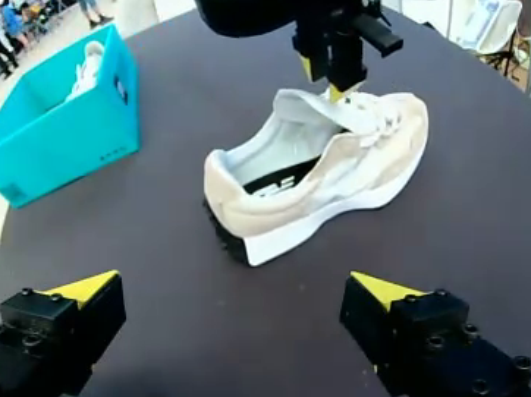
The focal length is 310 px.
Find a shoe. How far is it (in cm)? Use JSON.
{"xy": [321, 160], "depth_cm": 25.9}
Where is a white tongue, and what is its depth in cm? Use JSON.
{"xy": [302, 107], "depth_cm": 30.2}
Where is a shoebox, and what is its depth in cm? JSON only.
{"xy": [44, 141], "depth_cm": 43.2}
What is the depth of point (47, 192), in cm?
50.0
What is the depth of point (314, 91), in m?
0.486
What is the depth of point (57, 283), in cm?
36.0
